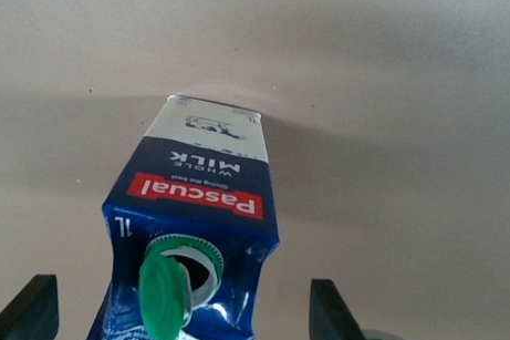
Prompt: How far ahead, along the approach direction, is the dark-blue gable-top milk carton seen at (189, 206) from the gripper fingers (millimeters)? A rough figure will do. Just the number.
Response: 8

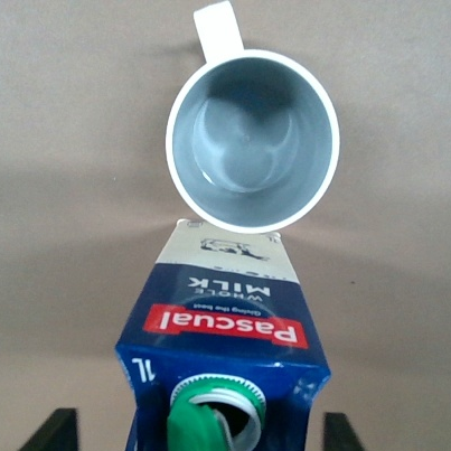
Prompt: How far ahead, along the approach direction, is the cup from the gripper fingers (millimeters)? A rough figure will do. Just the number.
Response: 132

